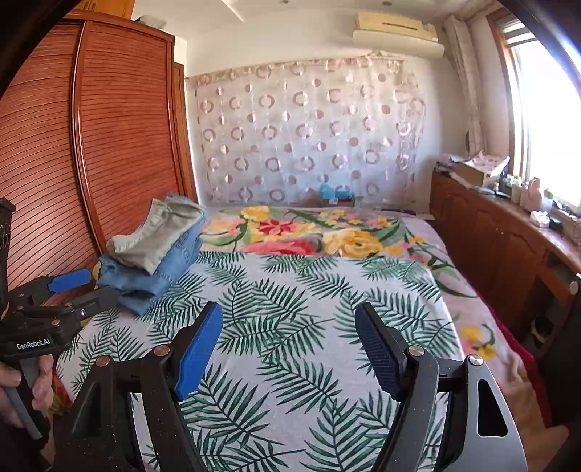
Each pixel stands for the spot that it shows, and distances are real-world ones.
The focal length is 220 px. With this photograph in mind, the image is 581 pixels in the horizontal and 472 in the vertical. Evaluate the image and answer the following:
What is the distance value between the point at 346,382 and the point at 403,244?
3.326ft

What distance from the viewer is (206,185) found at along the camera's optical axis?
227.4cm

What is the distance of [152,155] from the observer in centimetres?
100.1

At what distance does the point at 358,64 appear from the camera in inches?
58.09

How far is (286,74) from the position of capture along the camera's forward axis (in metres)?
1.625

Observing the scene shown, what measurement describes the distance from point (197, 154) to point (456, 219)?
2.400 meters

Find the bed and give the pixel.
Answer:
[309, 291]

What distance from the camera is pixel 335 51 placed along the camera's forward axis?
1.450 m

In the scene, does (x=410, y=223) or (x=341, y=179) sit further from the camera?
(x=341, y=179)

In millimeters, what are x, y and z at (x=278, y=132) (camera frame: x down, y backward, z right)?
(-1048, -1909, -79)

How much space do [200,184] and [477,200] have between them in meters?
2.467

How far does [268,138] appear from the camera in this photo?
1947mm

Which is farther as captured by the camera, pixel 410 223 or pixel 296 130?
pixel 296 130

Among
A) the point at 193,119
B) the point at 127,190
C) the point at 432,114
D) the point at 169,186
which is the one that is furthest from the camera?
the point at 193,119

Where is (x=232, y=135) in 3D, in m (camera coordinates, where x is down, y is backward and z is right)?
(-1.067, -1.976, -0.501)

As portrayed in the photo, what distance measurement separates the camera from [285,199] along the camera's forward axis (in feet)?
7.224

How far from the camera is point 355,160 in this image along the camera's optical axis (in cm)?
192.3

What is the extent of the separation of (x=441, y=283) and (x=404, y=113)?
159.1cm
